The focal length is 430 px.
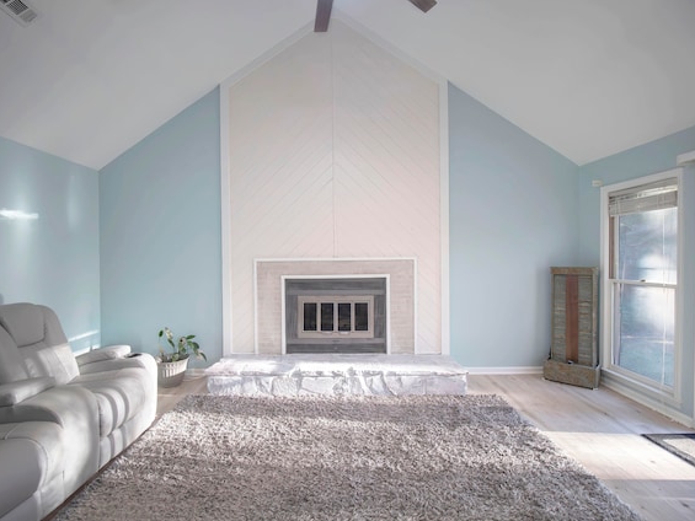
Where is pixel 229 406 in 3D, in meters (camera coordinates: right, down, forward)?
(-1.00, 1.24, 3.62)

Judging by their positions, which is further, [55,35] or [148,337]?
[148,337]

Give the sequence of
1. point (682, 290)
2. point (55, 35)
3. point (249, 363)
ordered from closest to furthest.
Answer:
point (55, 35), point (682, 290), point (249, 363)

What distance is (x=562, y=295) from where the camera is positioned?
4.48 meters

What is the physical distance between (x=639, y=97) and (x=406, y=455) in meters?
3.13

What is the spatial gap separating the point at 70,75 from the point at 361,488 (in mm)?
3503

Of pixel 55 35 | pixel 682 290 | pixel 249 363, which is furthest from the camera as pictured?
pixel 249 363

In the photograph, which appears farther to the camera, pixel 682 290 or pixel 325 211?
pixel 325 211

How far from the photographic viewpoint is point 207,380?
13.9 ft

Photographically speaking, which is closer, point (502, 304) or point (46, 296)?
point (46, 296)

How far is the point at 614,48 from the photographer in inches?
122

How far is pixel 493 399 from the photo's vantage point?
3817 millimetres

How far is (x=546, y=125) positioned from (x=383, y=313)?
8.20 feet

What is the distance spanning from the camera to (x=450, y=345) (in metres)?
4.66

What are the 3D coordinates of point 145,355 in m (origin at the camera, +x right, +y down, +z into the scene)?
(-1.66, 0.79, 3.50)

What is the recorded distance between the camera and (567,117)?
405 cm

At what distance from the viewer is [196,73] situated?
13.6ft

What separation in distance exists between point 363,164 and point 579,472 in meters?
3.27

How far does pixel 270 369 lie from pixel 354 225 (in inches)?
67.5

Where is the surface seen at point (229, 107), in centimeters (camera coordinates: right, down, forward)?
(-127, -164, 459)

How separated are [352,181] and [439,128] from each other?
109 cm

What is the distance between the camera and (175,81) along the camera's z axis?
4.07m

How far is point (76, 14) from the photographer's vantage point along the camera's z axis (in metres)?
2.76
